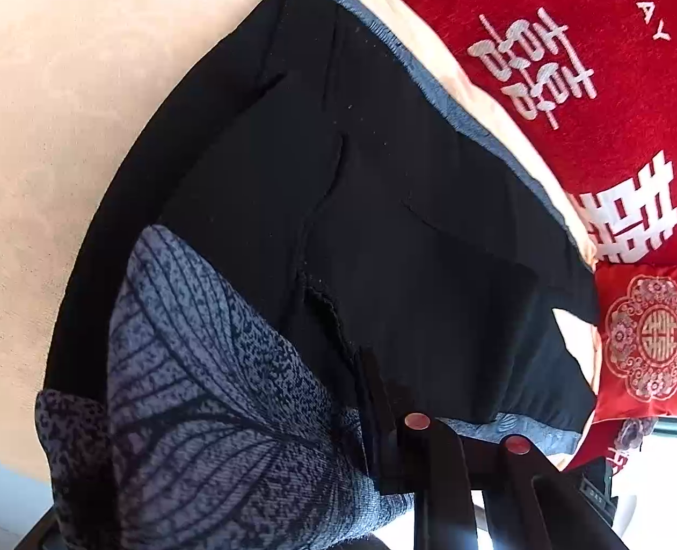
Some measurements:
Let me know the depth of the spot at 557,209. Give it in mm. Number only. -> 455
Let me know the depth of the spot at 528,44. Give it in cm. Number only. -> 29.3
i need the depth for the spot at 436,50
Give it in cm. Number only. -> 31.1
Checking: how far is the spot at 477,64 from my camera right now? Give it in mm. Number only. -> 339
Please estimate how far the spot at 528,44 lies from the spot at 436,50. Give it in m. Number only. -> 0.130
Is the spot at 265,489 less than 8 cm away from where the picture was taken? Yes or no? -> Yes
